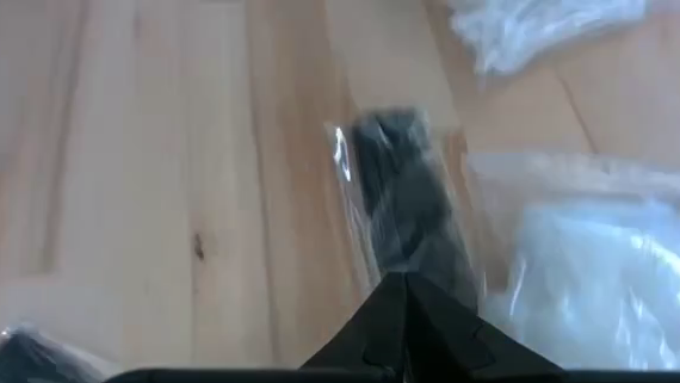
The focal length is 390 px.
Cutting the photo along a vertical line between the white packet at (x=622, y=286) and the wrapped dark grey stick at (x=401, y=258), which half, right or left, would the wrapped dark grey stick at (x=401, y=258) end up in?
=> left
To get farther from the white packet at (x=622, y=286), which way should the gripper slide sideways in the camera's view, right or left?
=> left
